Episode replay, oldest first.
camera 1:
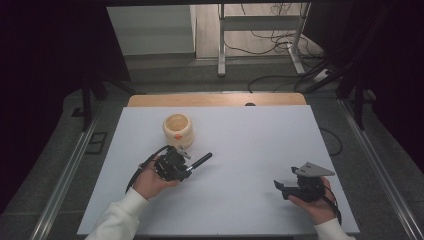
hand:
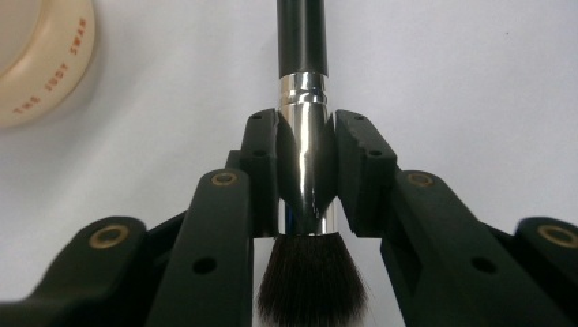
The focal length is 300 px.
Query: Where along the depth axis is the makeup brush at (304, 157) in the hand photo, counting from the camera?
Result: 9 centimetres
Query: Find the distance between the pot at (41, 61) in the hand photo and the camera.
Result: 13 centimetres
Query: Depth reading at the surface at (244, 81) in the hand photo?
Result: 16 centimetres
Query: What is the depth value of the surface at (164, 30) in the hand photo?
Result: 16 centimetres
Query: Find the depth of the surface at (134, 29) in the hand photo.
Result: 16 centimetres
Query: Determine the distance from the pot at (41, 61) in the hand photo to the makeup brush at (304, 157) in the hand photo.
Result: 13 centimetres
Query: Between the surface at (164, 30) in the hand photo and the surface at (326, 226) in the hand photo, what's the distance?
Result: 14 centimetres
